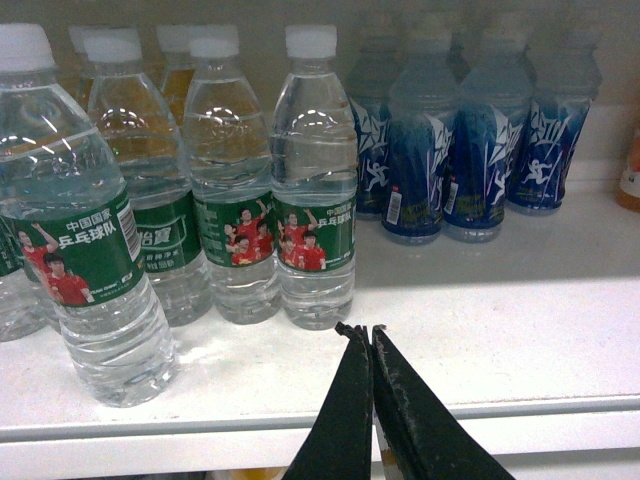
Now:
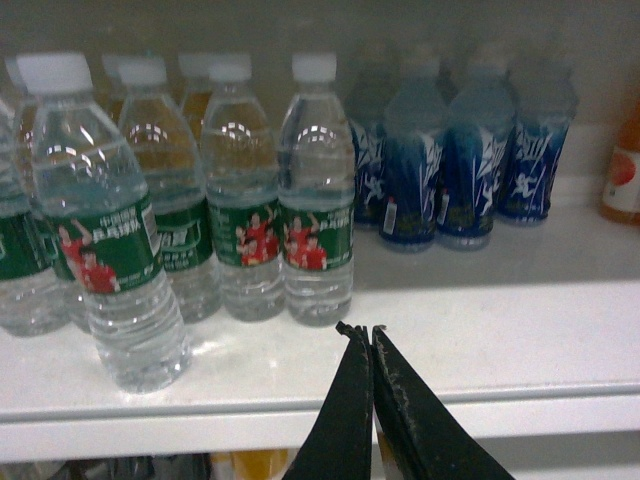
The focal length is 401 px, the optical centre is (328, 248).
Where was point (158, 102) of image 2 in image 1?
[133, 82]
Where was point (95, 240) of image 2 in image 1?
[62, 246]
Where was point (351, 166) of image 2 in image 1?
[353, 154]
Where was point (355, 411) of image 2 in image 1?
on the gripper
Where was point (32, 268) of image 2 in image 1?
[2, 268]
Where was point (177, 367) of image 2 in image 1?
[164, 376]
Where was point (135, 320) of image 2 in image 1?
[113, 332]
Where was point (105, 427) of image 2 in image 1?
[83, 446]
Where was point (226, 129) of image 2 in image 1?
[211, 113]
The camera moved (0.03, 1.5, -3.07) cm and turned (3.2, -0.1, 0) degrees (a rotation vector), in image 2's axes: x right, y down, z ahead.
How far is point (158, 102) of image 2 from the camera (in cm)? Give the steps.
Same point in image 1: (133, 82)
Lens distortion: small
Corrected for the turn = (133, 82) rotated by (-3.2, 0.1, 0) degrees = (138, 108)
Disparity in x = 138 - 158 = -20 px
Pixels from centre = 138 - 328 = -190 px
Depth = (focal length * move right - pixels from centre * move ahead) / disparity = (401 * 0.03 - (-190) * (-3.07)) / (-20) = (12.03 - 583.3) / (-20) = -571.27 / (-20) = 28.6 cm
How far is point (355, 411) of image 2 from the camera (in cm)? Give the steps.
Same point in image 1: it moves with the camera, so can't triangulate
Depth ≈ 6.9 cm
